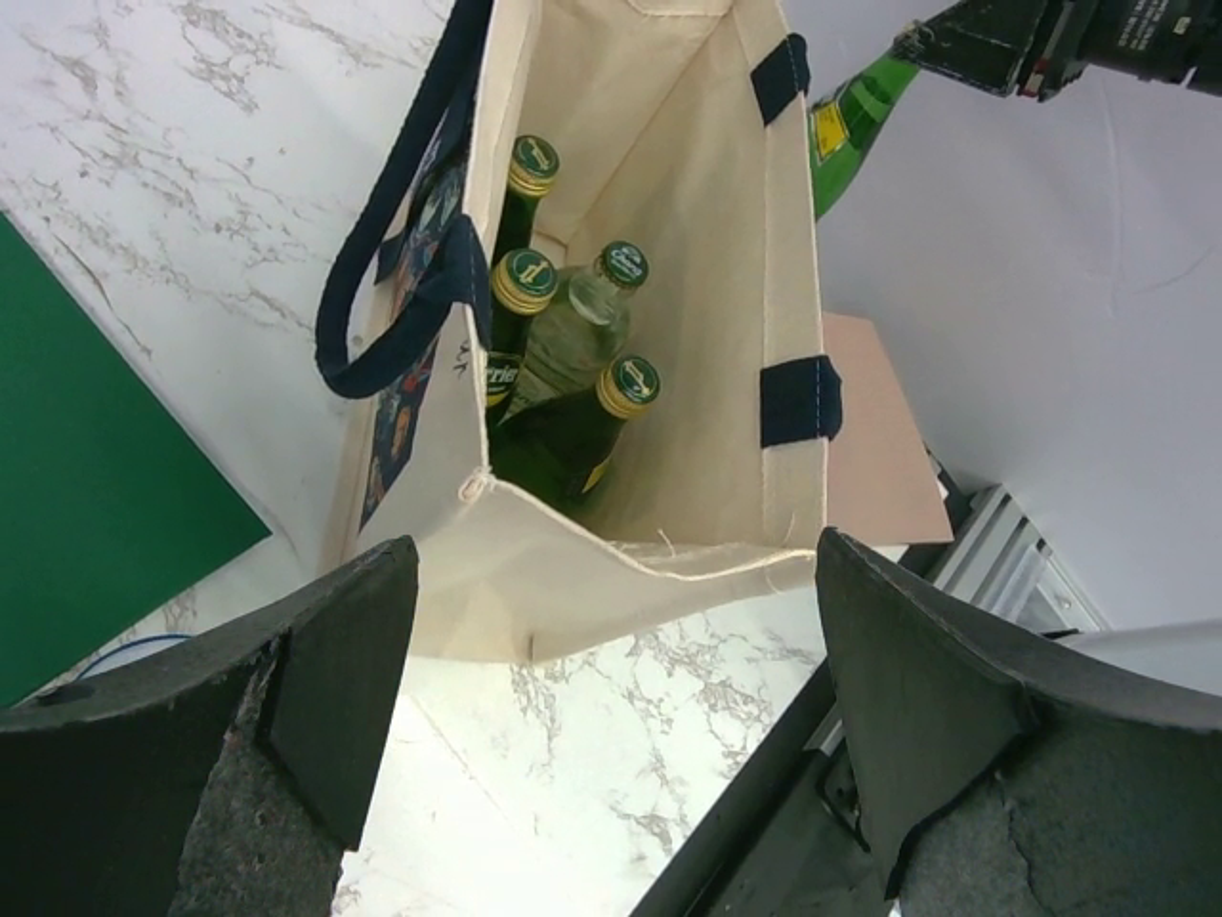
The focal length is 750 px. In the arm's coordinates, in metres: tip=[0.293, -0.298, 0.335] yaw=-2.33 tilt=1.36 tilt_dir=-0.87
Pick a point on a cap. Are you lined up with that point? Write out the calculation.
Cap: pixel (631, 383)
Where the gripper would land if lowered vertically: (346, 728)
Gap right in the image ≈ 0.075 m
Gap up in the image ≈ 0.133 m
Image right, in the arm's axes = (cos(yaw), sin(yaw)) = (cos(-2.33), sin(-2.33)) = (-0.688, -0.725)
Image up, in the arm's axes = (-sin(yaw), cos(yaw)) = (0.725, -0.688)
Move = gap right * image right + gap up * image up = 0.075 * (-0.688, -0.725) + 0.133 * (0.725, -0.688) = (0.045, -0.146) m
New position = tip + move = (0.293, -0.298) + (0.045, -0.146) = (0.338, -0.444) m
Length of the move = sqrt(0.045^2 + (-0.146)^2) = 0.153 m
Lined up (within 0.02 m)? 0.153 >= 0.02, so no
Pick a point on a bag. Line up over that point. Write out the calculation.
Bag: pixel (669, 106)
Where the gripper would land if lowered vertically: (346, 728)
Gap right in the image ≈ 0.107 m
Gap up in the image ≈ 0.344 m
Image right, in the arm's axes = (cos(yaw), sin(yaw)) = (cos(-2.33), sin(-2.33)) = (-0.688, -0.725)
Image up, in the arm's axes = (-sin(yaw), cos(yaw)) = (0.725, -0.688)
Move = gap right * image right + gap up * image up = 0.107 * (-0.688, -0.725) + 0.344 * (0.725, -0.688) = (0.176, -0.314) m
New position = tip + move = (0.293, -0.298) + (0.176, -0.314) = (0.469, -0.612) m
Length of the move = sqrt(0.176^2 + (-0.314)^2) = 0.360 m
Lined up already (within 0.02 m)? 0.360 >= 0.02, so no
